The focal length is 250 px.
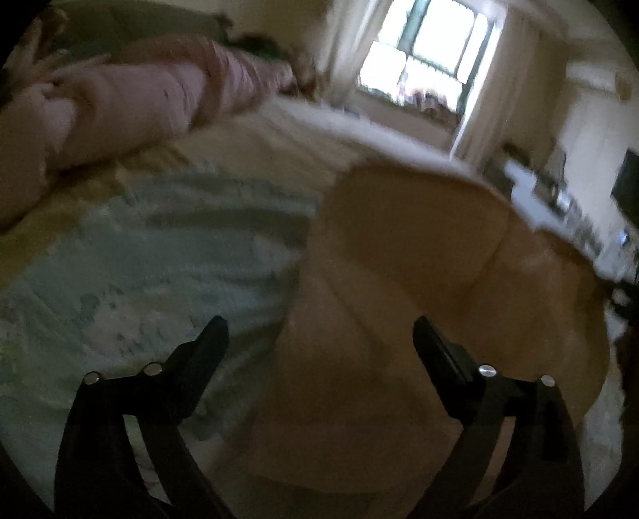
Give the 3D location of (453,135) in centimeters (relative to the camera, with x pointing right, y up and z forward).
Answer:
(146.1, 128.8, 214.5)

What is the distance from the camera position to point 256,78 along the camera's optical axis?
2.283ft

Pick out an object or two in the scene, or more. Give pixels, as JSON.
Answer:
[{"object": "pale tan-pink garment", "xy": [403, 272]}]

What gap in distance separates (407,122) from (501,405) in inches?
107.92

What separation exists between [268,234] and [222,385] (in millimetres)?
207

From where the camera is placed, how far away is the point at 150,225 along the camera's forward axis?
0.269 metres

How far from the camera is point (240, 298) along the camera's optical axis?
23.4cm

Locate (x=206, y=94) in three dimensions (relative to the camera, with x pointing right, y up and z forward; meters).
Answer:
(-0.306, 0.440, 0.518)

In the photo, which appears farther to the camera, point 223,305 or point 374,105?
point 374,105

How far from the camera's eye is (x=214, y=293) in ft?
0.760

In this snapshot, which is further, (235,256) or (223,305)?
(235,256)

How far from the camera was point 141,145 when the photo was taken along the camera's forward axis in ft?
1.287

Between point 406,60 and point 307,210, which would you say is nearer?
point 307,210

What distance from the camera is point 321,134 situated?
780 mm

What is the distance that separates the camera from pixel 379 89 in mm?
2142

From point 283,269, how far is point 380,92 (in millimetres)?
2593

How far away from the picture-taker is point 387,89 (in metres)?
2.219

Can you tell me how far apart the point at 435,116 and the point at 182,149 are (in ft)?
8.427
